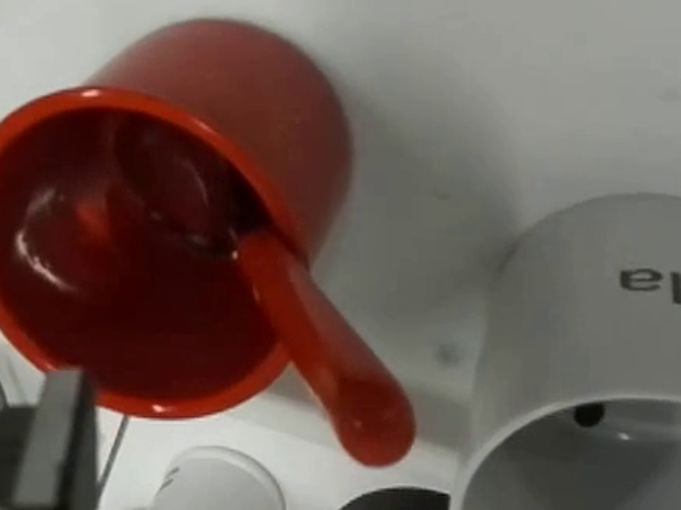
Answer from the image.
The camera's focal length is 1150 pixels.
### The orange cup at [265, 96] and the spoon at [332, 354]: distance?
approximately 99mm

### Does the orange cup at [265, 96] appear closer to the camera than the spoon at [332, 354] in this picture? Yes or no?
no

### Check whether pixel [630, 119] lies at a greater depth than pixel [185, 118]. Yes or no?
yes

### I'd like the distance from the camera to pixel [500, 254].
approximately 336mm

